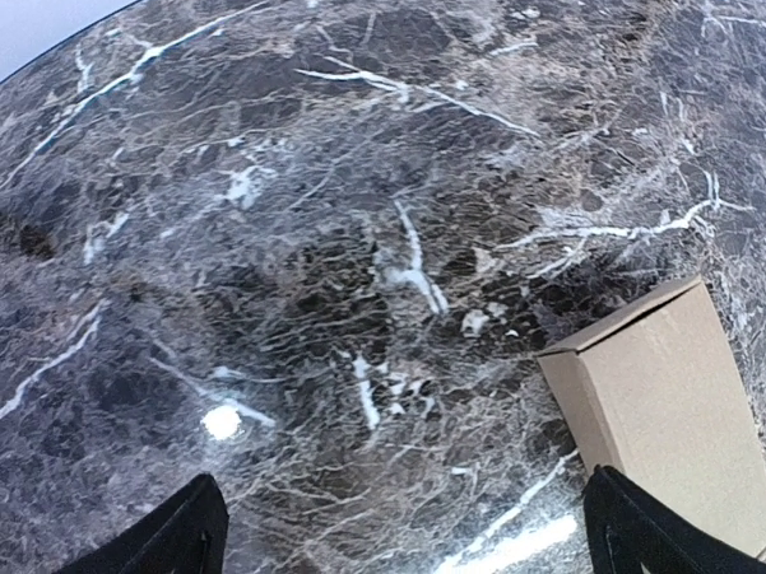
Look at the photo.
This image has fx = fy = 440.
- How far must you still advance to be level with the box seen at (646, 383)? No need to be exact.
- 3in.
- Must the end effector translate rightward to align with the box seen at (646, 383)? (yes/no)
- Yes.
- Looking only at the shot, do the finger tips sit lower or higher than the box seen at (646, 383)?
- Lower.
